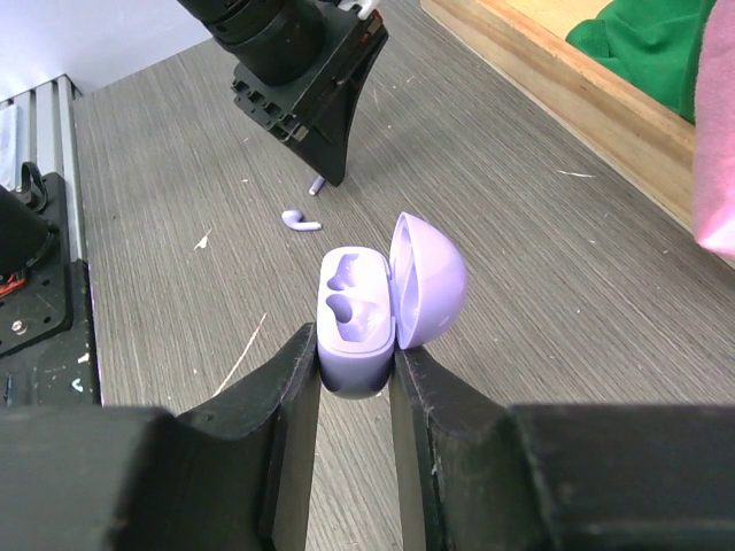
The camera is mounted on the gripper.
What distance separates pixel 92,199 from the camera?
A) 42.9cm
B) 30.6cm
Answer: A
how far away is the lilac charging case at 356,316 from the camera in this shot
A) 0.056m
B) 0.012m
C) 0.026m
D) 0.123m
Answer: D
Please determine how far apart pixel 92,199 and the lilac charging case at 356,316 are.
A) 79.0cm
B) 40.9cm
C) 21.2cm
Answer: B
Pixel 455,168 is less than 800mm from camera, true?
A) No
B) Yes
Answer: B
